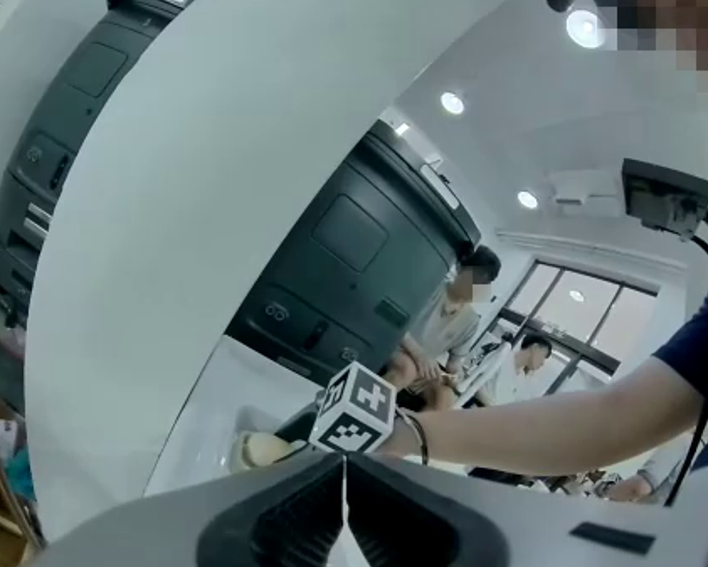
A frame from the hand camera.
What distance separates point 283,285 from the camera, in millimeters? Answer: 549 mm
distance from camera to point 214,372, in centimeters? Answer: 32.8 cm
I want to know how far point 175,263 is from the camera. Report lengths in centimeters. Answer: 18.8 cm
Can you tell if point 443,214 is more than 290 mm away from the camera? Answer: yes
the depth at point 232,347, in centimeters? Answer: 39.0 cm
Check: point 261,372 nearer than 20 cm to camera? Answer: no
